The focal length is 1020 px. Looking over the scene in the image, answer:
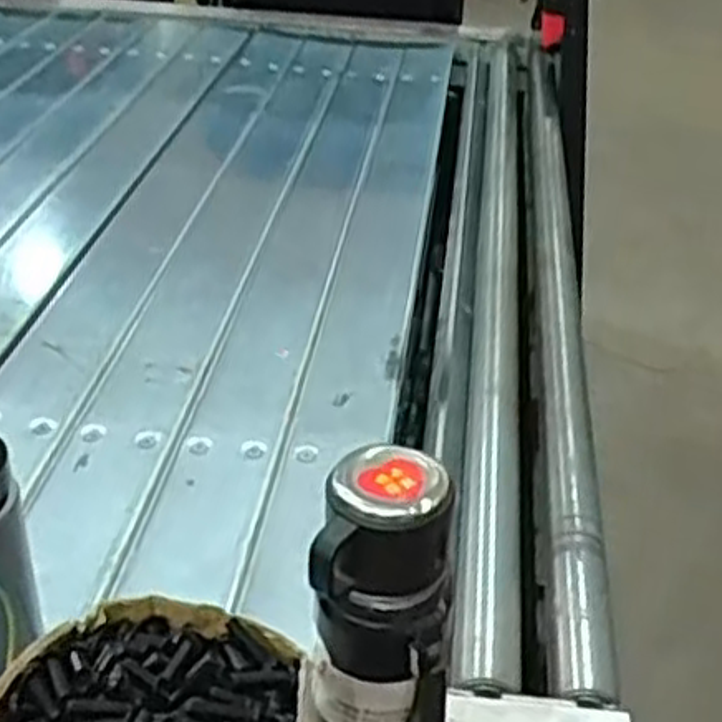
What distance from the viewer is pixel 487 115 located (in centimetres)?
161.5

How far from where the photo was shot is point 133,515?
846 millimetres

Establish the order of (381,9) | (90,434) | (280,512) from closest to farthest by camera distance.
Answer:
(280,512)
(90,434)
(381,9)

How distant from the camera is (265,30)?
71.01 inches

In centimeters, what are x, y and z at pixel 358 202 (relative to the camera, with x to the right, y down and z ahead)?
(-0.4, -22.3, 142.6)

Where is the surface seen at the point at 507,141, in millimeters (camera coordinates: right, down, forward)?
(218, -327, 1492)

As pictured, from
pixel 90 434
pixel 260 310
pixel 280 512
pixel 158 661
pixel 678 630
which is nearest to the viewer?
pixel 158 661

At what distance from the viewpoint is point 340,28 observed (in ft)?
6.083

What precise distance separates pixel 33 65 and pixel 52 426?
3.166ft

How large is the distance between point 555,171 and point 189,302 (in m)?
0.564

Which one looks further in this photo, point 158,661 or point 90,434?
point 90,434

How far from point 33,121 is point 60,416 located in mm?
769

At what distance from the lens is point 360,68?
174.1 centimetres

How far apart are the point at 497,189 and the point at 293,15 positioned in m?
0.705

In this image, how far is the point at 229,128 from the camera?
5.121 feet

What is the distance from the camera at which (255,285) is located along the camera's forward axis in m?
1.157

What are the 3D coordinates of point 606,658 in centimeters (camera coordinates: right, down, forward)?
(17.4, 21.0, 72.7)

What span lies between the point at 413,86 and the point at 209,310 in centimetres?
77.2

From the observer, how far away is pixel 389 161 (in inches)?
58.42

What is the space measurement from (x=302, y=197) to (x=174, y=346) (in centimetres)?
45.6

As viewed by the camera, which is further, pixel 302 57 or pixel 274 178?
pixel 302 57

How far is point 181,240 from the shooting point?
1.208m

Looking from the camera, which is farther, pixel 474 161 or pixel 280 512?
pixel 474 161
